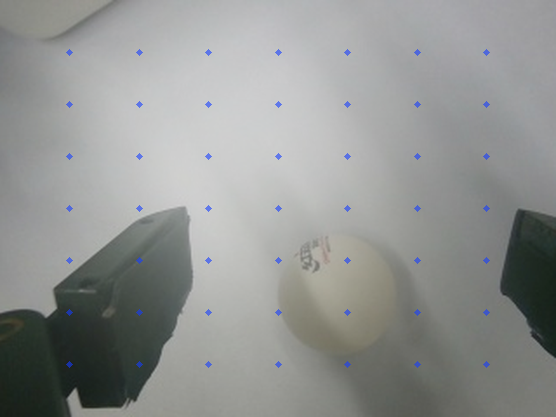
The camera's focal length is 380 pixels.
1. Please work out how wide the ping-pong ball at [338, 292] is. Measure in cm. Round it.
roughly 4 centimetres
